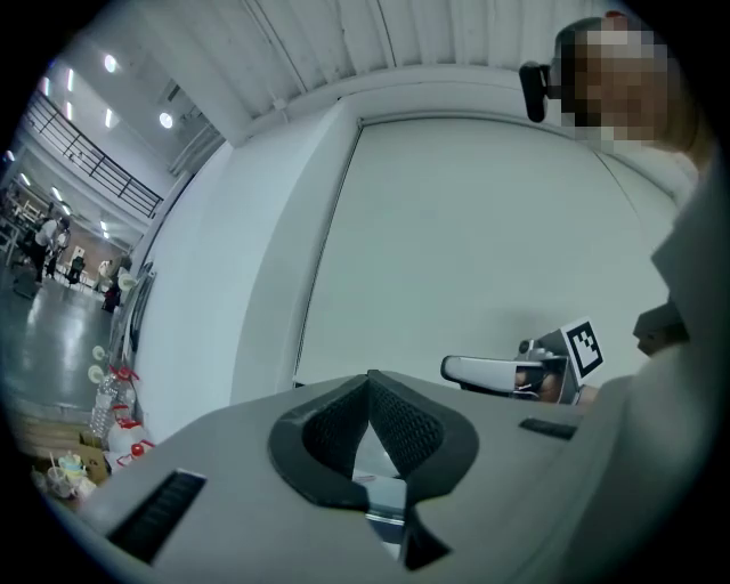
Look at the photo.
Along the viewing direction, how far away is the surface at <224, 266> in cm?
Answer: about 44.4 centimetres
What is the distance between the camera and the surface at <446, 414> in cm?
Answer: about 5.4 centimetres
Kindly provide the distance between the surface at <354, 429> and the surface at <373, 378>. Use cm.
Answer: about 3.1 centimetres
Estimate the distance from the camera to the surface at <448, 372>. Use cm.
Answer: about 15.8 centimetres
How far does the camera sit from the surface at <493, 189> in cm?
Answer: about 50.7 centimetres
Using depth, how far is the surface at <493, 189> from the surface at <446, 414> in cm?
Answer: about 77.1 centimetres
